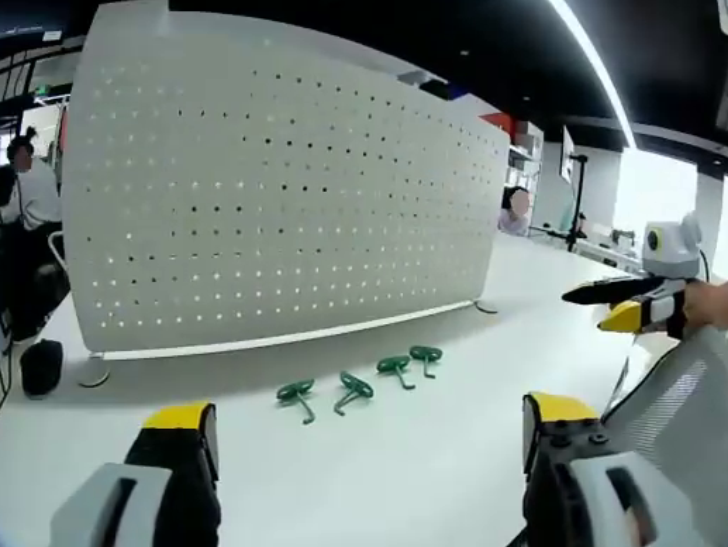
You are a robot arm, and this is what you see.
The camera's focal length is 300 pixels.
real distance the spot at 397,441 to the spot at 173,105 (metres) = 0.402
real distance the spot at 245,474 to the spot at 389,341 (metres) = 0.284
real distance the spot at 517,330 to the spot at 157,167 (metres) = 0.611
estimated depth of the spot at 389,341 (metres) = 0.430
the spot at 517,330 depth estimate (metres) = 0.505
